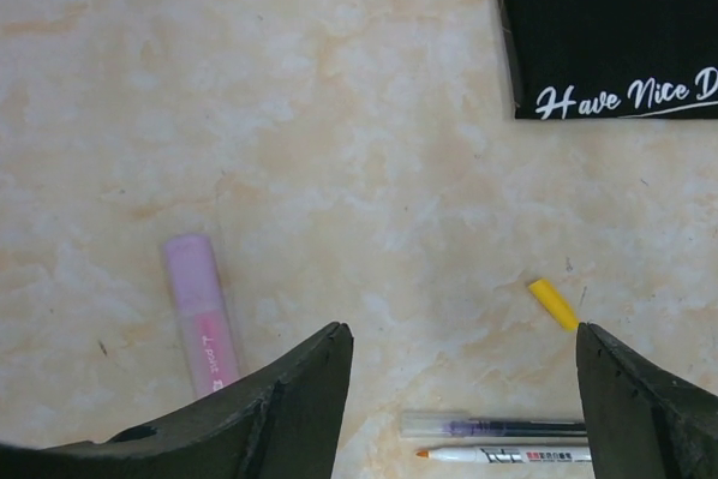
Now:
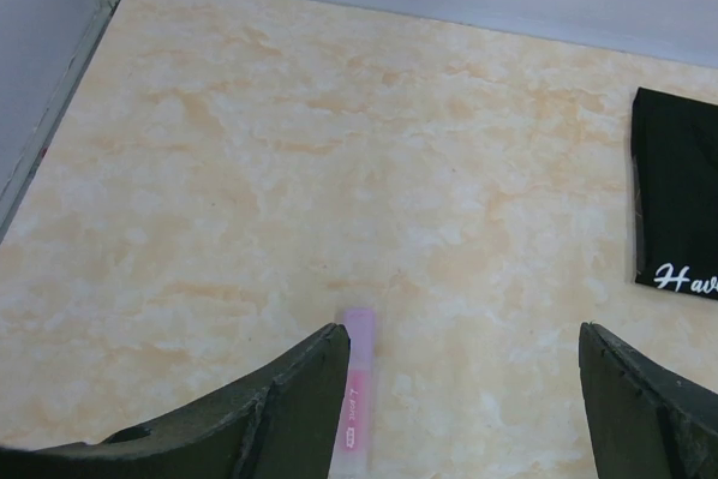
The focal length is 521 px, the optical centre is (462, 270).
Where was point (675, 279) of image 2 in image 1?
[560, 104]
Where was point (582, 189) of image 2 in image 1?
[433, 9]
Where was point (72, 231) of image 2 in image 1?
out of view
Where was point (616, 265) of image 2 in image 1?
[490, 101]
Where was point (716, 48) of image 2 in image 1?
out of view
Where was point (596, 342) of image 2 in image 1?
on the gripper
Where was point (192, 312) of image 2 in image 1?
out of view
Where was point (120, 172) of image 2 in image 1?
out of view
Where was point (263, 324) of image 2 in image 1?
[63, 287]
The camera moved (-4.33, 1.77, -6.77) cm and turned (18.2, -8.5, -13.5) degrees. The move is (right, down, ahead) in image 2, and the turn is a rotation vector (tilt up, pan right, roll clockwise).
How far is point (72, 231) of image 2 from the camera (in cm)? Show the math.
In image 1: out of view, so can't triangulate
Estimated depth ≈ 38.7 cm
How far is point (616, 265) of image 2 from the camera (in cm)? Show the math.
In image 1: (490, 101)
Lens distortion: small
Corrected for the turn = (490, 101) rotated by (-18.2, 8.5, 13.5) degrees = (584, 289)
Shift in x = 584 - 616 = -32 px
Pixels from centre = 584 - 462 = 122 px
Depth = (focal length × move right - pixels from centre × move ahead) / shift = (521 × (-4.33) - 122 × (-6.77)) / (-32) = (-2255.93 - (-825.94)) / (-32) = -1429.99 / (-32) = 44.7 cm
